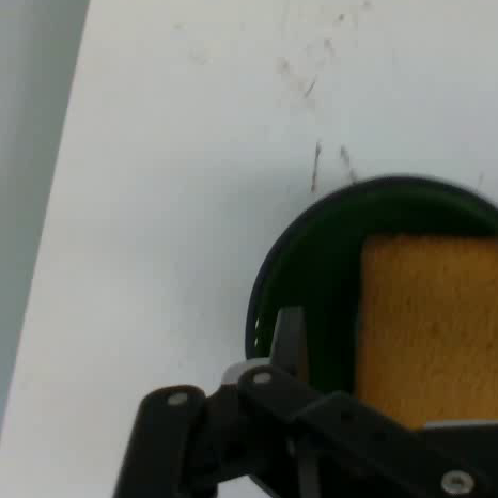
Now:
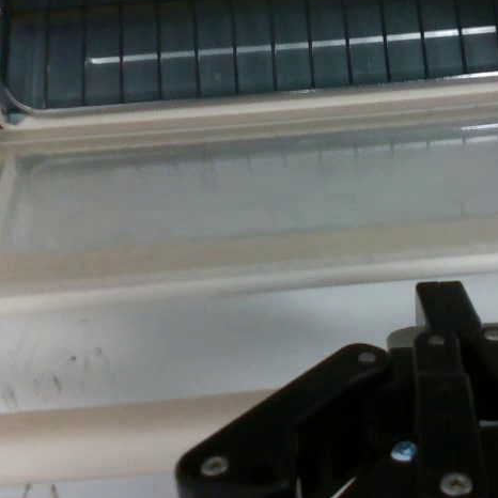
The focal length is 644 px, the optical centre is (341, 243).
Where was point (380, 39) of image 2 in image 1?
out of view
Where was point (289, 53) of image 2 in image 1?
out of view
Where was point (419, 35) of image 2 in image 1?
out of view
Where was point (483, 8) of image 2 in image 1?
out of view
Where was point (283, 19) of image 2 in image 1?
out of view
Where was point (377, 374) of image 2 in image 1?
moved
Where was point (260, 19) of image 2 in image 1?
out of view
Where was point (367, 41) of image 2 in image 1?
out of view
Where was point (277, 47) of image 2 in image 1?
out of view
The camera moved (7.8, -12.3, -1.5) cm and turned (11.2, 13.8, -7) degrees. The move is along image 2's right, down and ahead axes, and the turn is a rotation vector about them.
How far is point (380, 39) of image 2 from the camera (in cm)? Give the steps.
In image 1: out of view, so can't triangulate
Depth ≈ 44.2 cm
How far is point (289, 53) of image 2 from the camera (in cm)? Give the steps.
In image 1: out of view, so can't triangulate
Depth ≈ 43.8 cm
